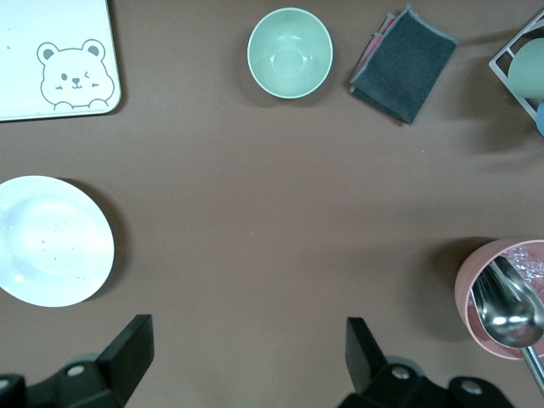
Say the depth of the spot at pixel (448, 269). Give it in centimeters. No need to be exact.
Approximately 58 centimeters.
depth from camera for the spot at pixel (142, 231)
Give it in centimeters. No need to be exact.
That's 57 centimeters.
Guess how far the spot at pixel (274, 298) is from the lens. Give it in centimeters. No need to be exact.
59 centimeters, roughly.
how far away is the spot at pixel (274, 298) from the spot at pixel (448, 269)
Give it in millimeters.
Straight line: 316 millimeters.
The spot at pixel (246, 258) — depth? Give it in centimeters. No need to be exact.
The spot at pixel (246, 258) sits about 58 centimeters away.
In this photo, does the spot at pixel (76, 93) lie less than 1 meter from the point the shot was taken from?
yes
